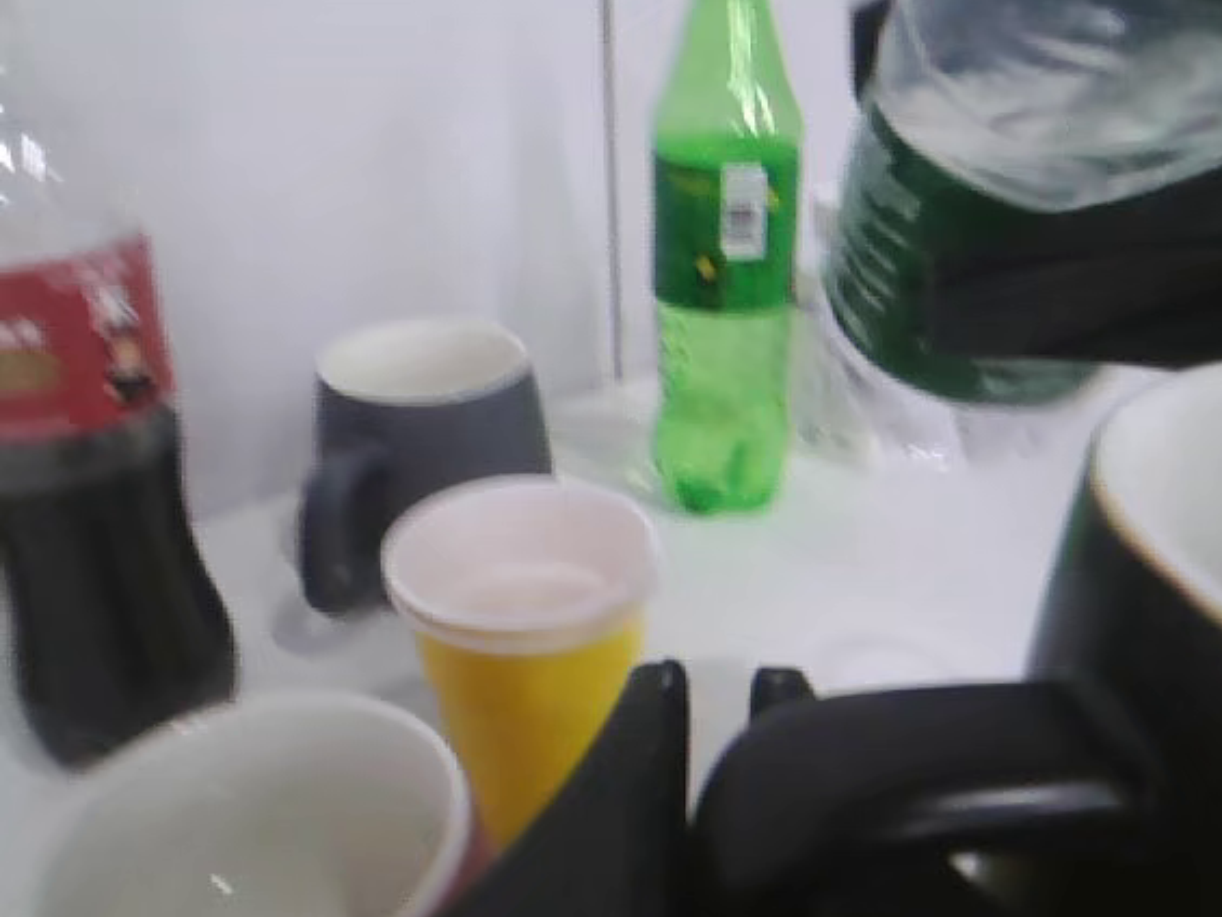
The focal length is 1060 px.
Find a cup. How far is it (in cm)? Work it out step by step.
Pixel: (522, 578)
Endpoints: (434, 685), (646, 598)
Size in pixels = sqrt((646 - 434)^2 + (685 - 598)^2) = 229 px
Physical size ≈ 5.8 cm
Depth = focal length * physical size / size in pixels = 1060 * 5.8 / 229 = 26.8 cm
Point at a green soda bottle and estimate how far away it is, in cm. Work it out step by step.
Pixel: (727, 126)
Endpoints: (653, 240), (795, 246)
Size in pixels = sqrt((795 - 653)^2 + (246 - 240)^2) = 142 px
Physical size ≈ 5.6 cm
Depth = focal length * physical size / size in pixels = 1060 * 5.6 / 142 = 41.8 cm
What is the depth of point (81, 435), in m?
0.279
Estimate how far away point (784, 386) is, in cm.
45.8
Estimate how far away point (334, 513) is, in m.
0.355
